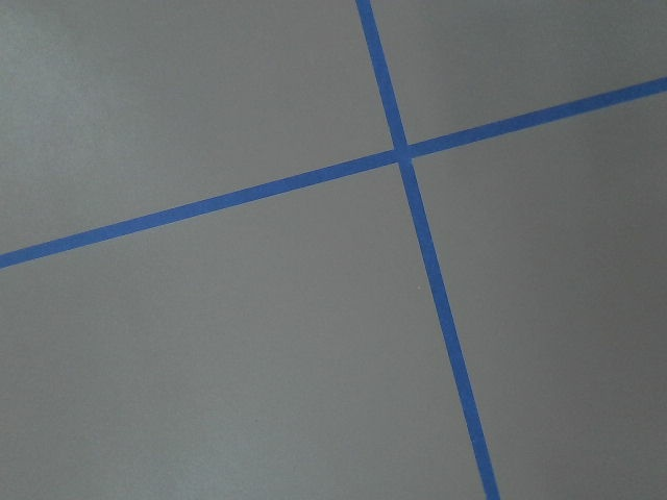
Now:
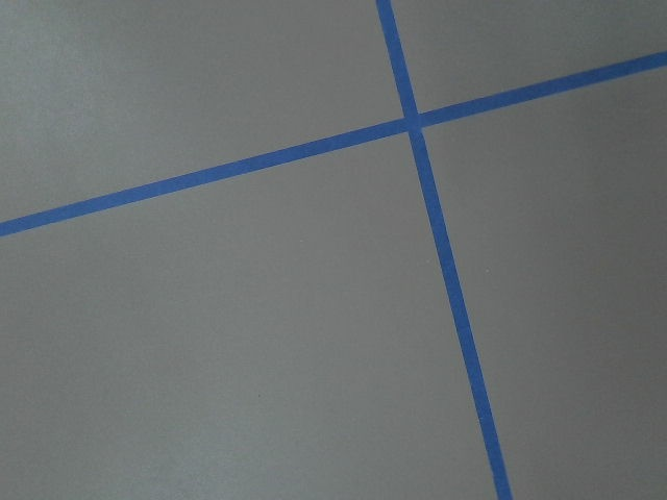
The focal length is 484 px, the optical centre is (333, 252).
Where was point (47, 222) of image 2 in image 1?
[48, 253]
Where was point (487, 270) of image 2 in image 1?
[476, 296]
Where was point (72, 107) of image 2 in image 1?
[71, 141]
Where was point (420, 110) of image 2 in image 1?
[410, 142]
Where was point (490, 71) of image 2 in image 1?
[476, 103]
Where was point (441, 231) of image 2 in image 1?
[431, 259]
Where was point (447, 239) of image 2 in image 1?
[437, 266]
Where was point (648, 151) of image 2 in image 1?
[631, 179]
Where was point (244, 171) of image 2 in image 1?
[239, 202]
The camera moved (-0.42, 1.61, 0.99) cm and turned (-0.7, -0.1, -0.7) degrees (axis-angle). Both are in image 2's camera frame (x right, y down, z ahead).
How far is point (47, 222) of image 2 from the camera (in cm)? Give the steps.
Same point in image 1: (48, 253)
Lens distortion: small
With the camera's turn undone = (48, 253) rotated by (0.7, 0.1, 0.7) degrees = (49, 244)
Shift in y = 244 − 222 = 22 px
Pixels from centre = 244 − 252 = -8 px
Depth = (focal length × move down − pixels from centre × move ahead) ÷ shift = (484 × 1.61 − (-8) × 0.99) ÷ 22 = (779.24 − (-7.92)) ÷ 22 = 787.16 ÷ 22 = 35.8 cm
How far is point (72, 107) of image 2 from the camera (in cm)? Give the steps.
Same point in image 1: (71, 141)
Lens distortion: small
With the camera's turn undone = (71, 141) rotated by (0.7, 0.1, 0.7) degrees = (73, 132)
Shift in y = 132 − 107 = 25 px
Pixels from centre = 132 − 252 = -120 px
Depth = (focal length × move down − pixels from centre × move ahead) ÷ shift = (484 × 1.61 − (-120) × 0.99) ÷ 25 = (779.24 − (-118.8)) ÷ 25 = 898.04 ÷ 25 = 35.9 cm
